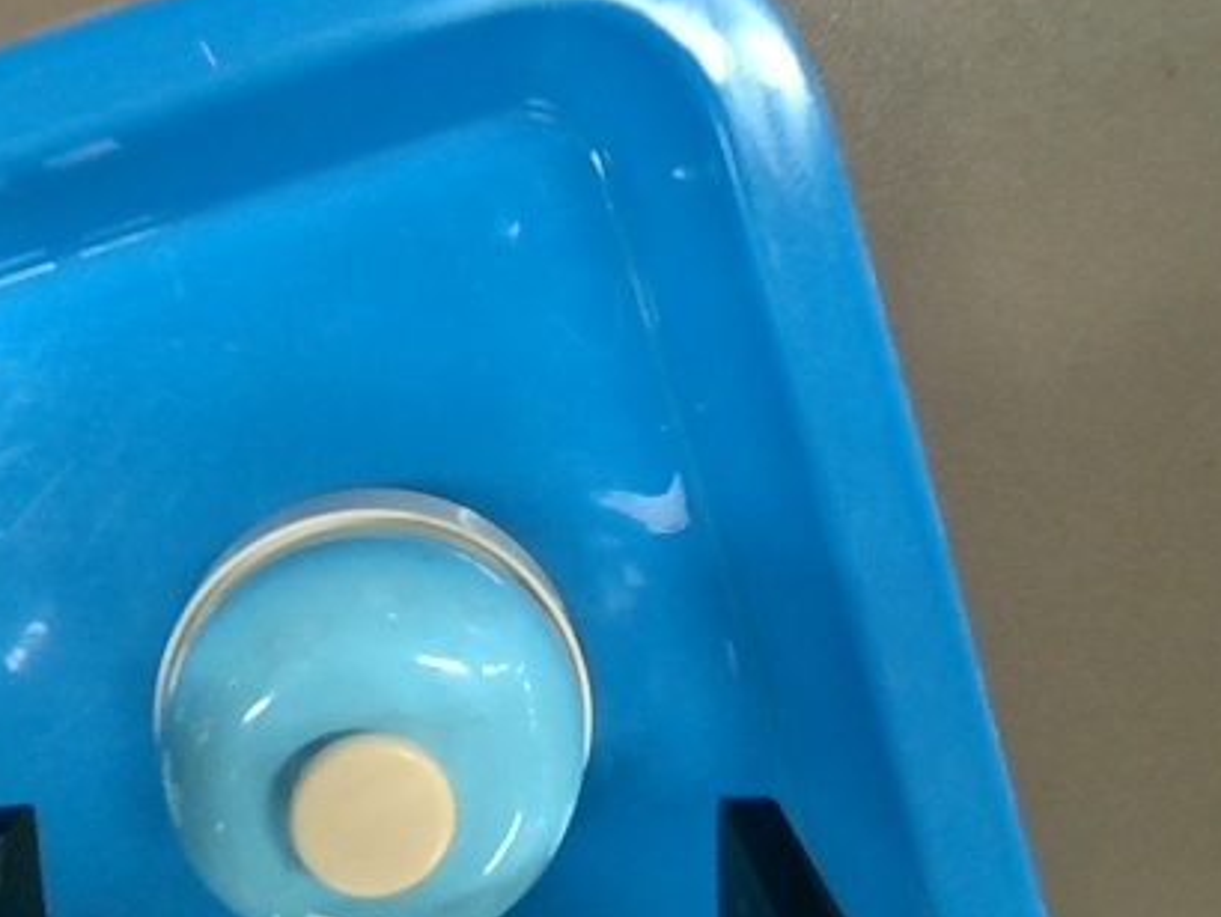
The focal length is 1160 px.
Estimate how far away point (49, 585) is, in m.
0.175
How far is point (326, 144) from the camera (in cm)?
15.8
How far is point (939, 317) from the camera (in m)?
0.175
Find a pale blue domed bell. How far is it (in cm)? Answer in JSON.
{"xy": [370, 763], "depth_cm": 13.8}
